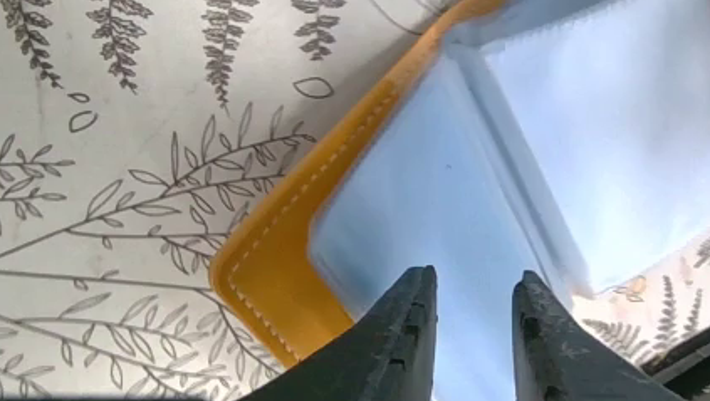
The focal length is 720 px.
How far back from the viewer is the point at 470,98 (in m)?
0.15

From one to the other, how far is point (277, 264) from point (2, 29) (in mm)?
66

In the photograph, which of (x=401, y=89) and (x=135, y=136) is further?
(x=401, y=89)

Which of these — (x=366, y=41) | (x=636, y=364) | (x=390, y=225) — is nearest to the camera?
(x=390, y=225)

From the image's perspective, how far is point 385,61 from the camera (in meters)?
0.17

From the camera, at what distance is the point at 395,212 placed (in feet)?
0.47

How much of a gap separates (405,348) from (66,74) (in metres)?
0.08

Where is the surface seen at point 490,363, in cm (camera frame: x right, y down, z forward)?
(3.1, 3.7, 16.4)

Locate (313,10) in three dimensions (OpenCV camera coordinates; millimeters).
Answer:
(-8, -40, 155)

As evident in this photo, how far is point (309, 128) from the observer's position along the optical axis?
0.16m

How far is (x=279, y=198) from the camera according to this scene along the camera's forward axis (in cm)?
16.0

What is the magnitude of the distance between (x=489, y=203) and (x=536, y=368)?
64mm

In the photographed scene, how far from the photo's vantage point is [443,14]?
17.0 centimetres

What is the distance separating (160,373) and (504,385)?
0.08 meters

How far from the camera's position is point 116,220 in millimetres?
150

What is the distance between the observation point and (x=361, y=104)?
166 millimetres

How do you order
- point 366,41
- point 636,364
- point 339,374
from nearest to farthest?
point 339,374, point 366,41, point 636,364

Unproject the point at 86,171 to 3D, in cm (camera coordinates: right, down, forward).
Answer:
(-4.9, -0.5, 14.4)

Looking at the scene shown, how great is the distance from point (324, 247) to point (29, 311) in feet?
0.19

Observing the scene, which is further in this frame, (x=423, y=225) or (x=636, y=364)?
(x=636, y=364)

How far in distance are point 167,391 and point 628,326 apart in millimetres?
164

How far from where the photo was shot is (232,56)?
150mm

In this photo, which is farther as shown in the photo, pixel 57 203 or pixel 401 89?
pixel 401 89
